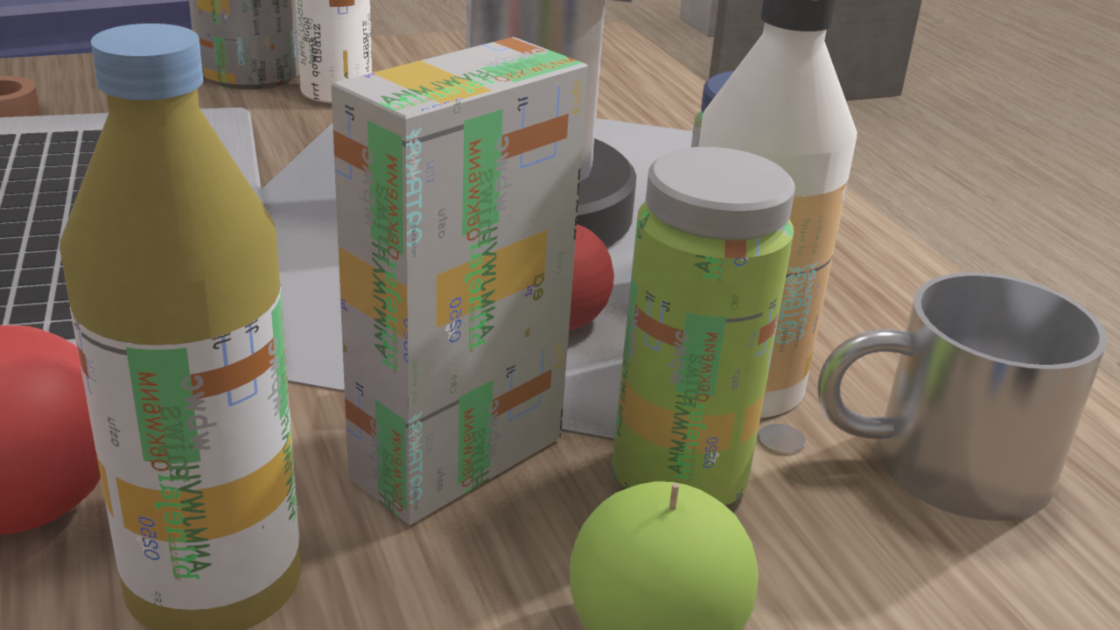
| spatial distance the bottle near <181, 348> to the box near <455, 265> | 11.2 cm |
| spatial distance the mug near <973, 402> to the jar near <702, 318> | 12.9 cm |
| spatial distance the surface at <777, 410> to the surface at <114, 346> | 31.7 cm |
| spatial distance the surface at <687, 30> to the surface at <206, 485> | 333.5 cm |
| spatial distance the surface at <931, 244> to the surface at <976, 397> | 200.9 cm |
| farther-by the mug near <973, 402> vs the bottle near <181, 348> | 12.1 cm |
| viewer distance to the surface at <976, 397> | 48.0 cm |
